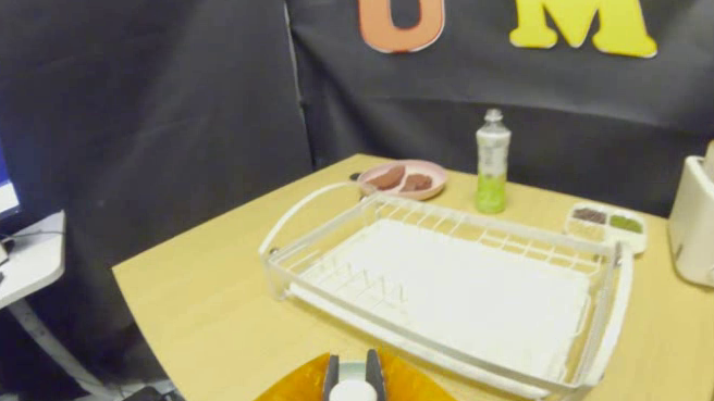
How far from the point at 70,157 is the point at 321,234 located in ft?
2.39

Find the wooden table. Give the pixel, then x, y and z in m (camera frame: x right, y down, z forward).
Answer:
(194, 308), at (-0.222, 0.165, 0.419)

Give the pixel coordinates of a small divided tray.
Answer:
(606, 222)

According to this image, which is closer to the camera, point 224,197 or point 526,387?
point 526,387

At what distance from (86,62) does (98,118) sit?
185 millimetres

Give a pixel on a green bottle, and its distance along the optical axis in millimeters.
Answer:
(492, 161), 589 millimeters

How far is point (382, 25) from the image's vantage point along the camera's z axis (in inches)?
35.15

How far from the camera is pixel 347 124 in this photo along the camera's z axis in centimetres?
111.4

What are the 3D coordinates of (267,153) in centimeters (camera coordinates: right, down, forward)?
(-28.7, -17.4, 109.3)

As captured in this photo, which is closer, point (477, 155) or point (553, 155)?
point (553, 155)

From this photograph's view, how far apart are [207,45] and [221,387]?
3.154ft

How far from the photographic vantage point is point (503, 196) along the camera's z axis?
0.62 meters

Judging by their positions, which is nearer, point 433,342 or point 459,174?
point 433,342

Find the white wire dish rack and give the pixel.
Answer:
[456,296]

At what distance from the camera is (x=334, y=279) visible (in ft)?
1.51

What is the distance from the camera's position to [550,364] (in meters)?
0.28

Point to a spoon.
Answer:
(353, 399)

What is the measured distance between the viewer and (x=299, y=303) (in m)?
0.42

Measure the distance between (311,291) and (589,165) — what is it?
0.71 metres

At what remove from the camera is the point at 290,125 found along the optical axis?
112.2 centimetres

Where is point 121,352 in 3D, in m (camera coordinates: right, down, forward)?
(-0.780, 0.561, 0.848)

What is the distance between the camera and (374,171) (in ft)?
2.68
